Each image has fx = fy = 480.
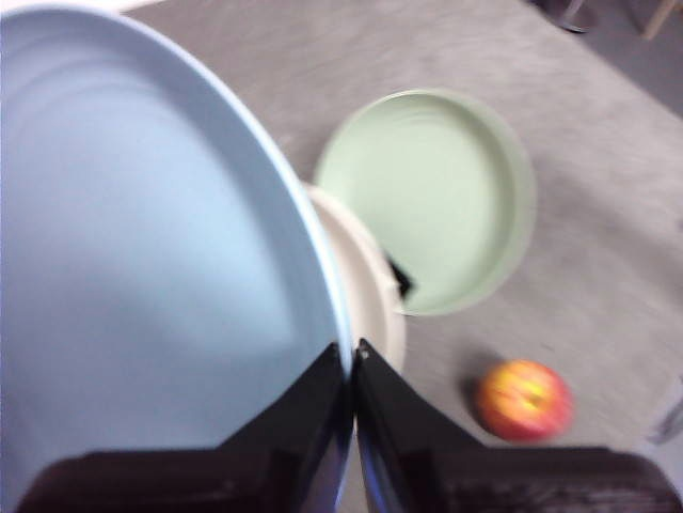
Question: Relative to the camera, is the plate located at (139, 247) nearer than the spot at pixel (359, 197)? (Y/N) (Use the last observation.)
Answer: Y

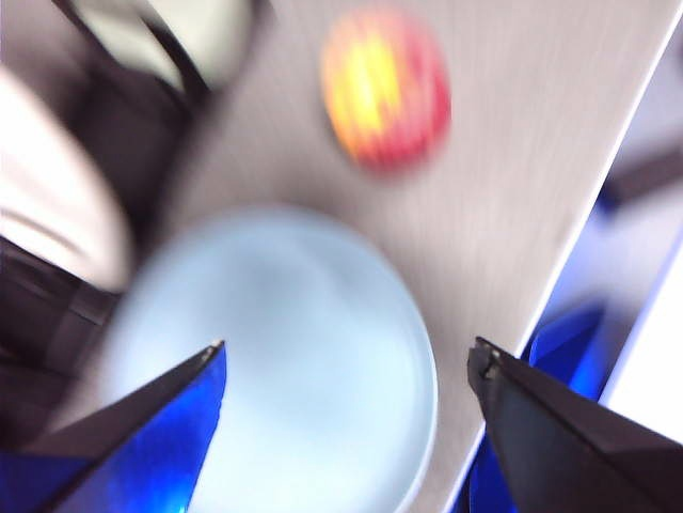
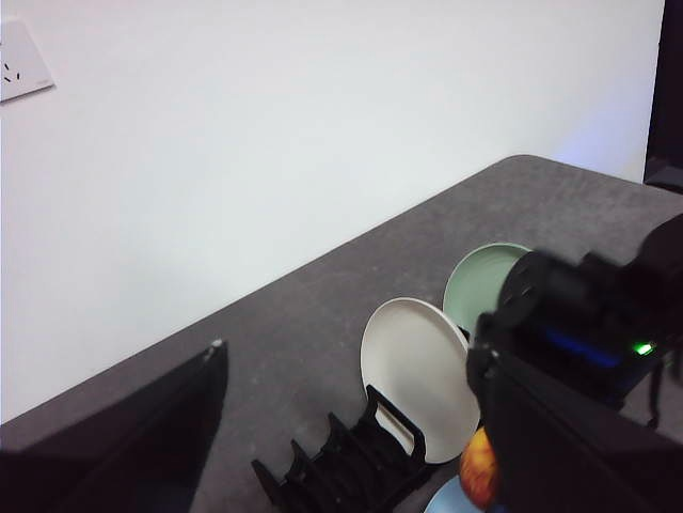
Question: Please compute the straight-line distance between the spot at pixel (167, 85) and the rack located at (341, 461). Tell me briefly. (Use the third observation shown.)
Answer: Around 58.5 centimeters, point to point.

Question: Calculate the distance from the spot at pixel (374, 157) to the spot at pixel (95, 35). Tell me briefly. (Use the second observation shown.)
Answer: I get 22.5 centimeters.

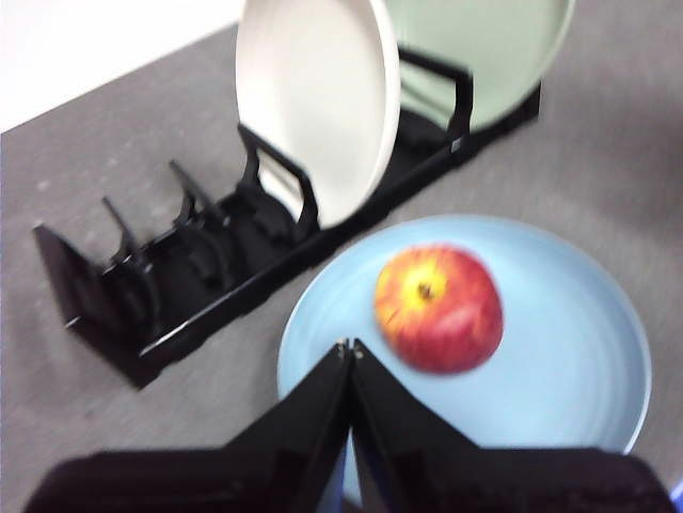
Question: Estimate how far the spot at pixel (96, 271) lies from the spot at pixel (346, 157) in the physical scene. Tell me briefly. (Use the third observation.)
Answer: approx 48.6 centimeters

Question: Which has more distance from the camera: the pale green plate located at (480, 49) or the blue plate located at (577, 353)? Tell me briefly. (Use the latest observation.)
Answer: Looks like the pale green plate.

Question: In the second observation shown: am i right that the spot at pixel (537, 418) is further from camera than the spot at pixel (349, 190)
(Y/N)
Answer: N

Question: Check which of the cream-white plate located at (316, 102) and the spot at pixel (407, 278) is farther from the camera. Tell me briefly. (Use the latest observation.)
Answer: That would be the cream-white plate located at (316, 102).

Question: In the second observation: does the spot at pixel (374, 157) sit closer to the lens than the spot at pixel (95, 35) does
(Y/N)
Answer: Y

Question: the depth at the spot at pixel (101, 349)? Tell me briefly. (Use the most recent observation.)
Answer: That's 29.4 centimeters.

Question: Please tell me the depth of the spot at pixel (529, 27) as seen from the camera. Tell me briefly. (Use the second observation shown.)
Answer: Estimated at 31.0 centimeters.

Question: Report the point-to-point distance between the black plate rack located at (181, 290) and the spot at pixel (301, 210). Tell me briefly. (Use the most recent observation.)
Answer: About 10.5 centimeters, straight-line.

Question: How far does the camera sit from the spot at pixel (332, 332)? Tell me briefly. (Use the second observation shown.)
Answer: Looks like 30.3 centimeters.

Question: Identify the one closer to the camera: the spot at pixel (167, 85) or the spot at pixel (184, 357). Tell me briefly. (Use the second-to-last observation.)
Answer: The spot at pixel (167, 85) is closer.

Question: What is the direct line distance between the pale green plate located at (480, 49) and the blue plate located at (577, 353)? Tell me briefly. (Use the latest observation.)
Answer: Roughly 25.3 centimeters in a straight line.

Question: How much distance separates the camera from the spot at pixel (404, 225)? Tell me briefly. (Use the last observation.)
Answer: 33.6 centimeters.

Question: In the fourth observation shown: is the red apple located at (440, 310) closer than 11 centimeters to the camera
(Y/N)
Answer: N

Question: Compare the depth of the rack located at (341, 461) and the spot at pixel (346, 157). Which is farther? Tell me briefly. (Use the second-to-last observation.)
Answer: The spot at pixel (346, 157), it's more distant.

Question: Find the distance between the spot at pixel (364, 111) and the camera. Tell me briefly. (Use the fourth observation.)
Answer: The depth is 33.1 centimeters.

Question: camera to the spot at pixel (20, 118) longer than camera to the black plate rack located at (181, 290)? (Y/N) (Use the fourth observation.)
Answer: Y

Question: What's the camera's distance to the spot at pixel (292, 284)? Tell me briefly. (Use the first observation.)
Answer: Maybe 14.2 centimeters.

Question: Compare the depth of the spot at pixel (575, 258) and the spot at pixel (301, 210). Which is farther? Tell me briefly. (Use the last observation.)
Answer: I'd go with the spot at pixel (301, 210).

